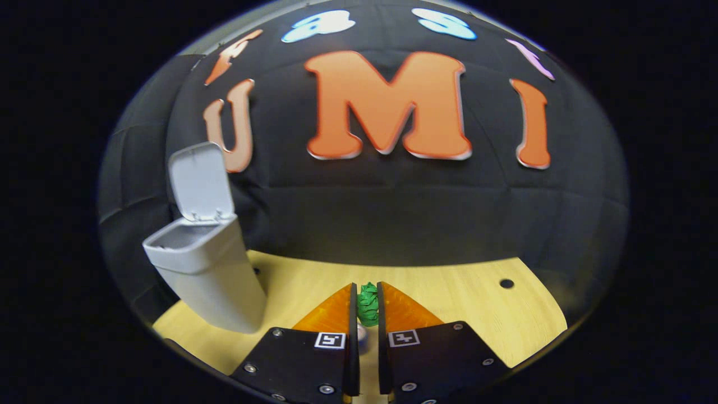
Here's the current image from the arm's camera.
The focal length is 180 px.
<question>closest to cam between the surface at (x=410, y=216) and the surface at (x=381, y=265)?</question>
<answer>surface at (x=410, y=216)</answer>
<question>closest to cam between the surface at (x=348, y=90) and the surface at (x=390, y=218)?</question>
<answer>surface at (x=348, y=90)</answer>
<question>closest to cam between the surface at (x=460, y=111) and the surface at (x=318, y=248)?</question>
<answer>surface at (x=460, y=111)</answer>
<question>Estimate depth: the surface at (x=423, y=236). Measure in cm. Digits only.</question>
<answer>46.6</answer>
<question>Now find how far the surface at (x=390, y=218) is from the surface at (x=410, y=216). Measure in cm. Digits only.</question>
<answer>5.1</answer>
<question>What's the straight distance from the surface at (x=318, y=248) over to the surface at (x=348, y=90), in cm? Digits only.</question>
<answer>50.4</answer>
